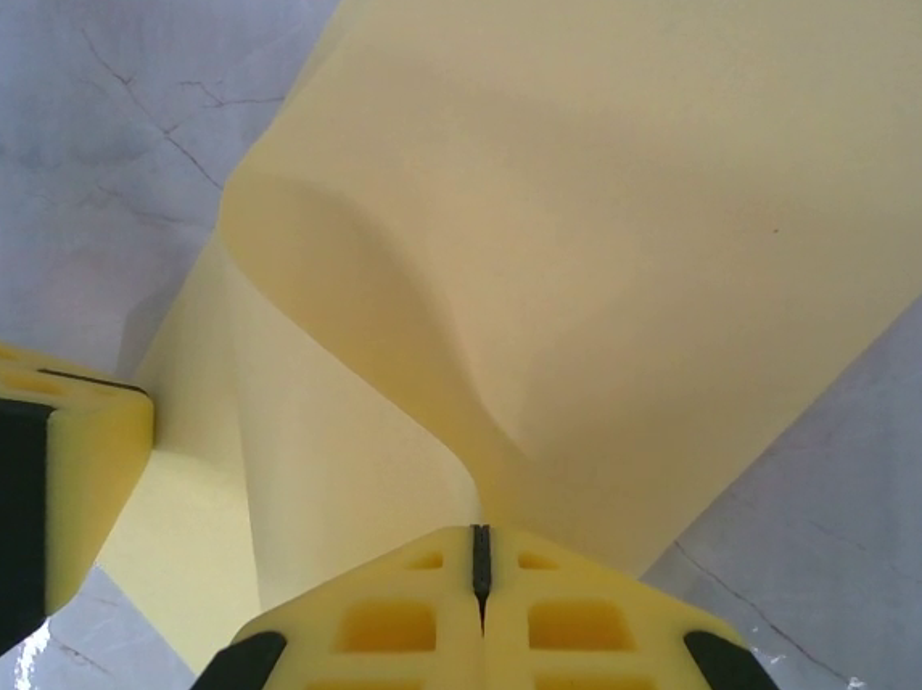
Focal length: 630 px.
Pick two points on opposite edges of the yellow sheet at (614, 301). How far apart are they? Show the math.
True size ≈ 12.6 cm
Edges: (179, 301), (909, 301)
Size in the image = 909 - 179 = 730 px
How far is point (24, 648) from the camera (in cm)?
15.5
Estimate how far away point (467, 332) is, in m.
0.104
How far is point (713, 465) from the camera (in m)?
0.095
